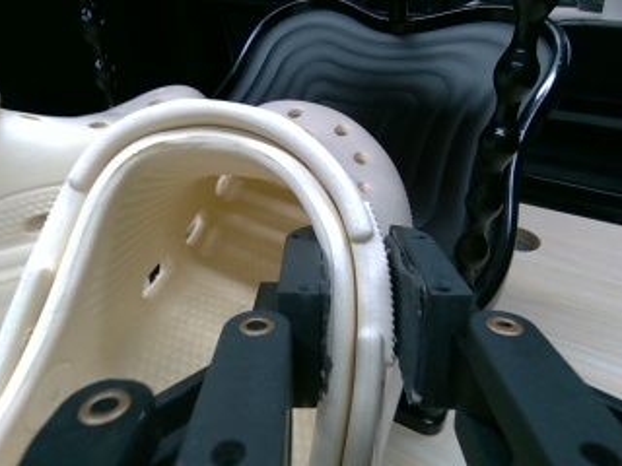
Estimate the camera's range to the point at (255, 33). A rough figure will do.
42 cm
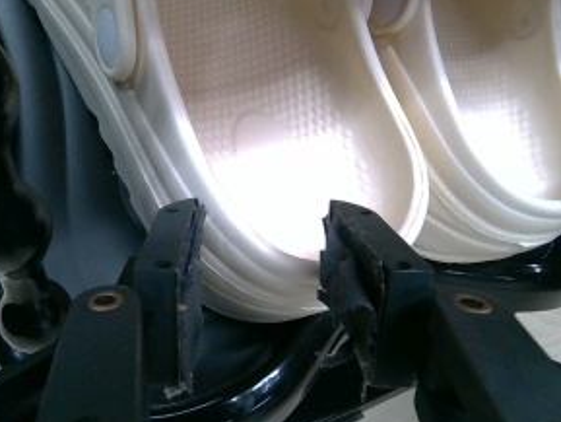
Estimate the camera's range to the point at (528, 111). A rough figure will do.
19 cm
